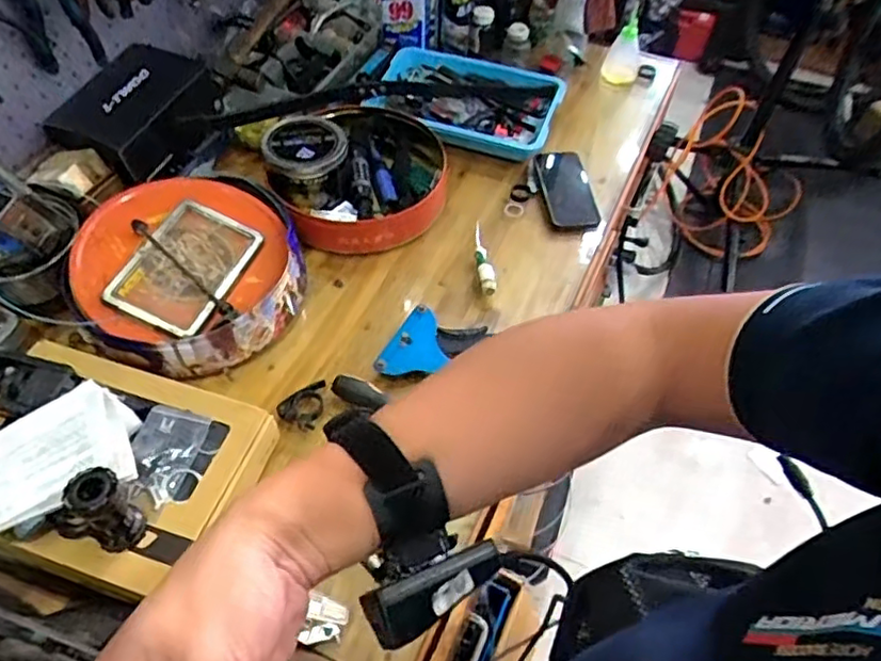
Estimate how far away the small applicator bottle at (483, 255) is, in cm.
97.0
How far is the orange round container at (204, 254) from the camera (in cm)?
86.5
